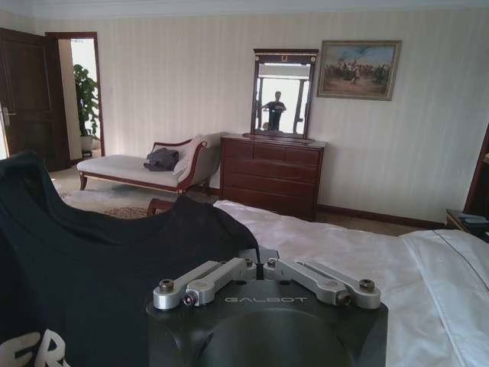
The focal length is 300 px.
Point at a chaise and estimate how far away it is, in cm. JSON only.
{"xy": [131, 167], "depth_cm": 380.2}
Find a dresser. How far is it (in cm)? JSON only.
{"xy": [271, 172], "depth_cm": 336.6}
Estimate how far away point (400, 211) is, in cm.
348.7
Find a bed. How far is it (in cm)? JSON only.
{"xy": [344, 245], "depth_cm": 157.1}
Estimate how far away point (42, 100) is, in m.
4.531
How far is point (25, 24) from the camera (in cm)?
428.5
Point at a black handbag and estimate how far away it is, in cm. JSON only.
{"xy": [162, 160], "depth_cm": 371.2}
